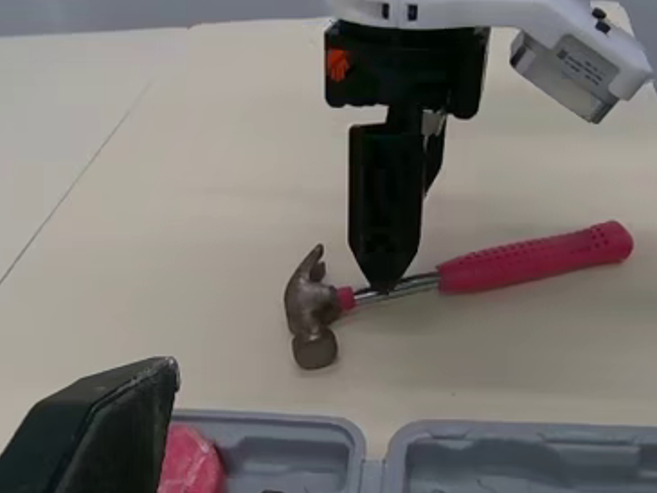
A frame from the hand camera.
From where the picture was taken, the spot at pixel x=510, y=342 is about 324 millimetres away.
Measured from the camera, the spot at pixel x=276, y=447 is 275 millimetres away.
Between the spot at pixel x=432, y=276 and the spot at pixel x=551, y=391, the object deeper in the scene is the spot at pixel x=432, y=276.
The z-distance from the camera to the spot at pixel x=549, y=63 is 261 millimetres.
Of the spot at pixel x=373, y=218 and the spot at pixel x=45, y=236, the one sitting further away is the spot at pixel x=45, y=236.
The spot at pixel x=510, y=342 lies at a distance from the spot at pixel x=373, y=218 of about 90 millimetres.
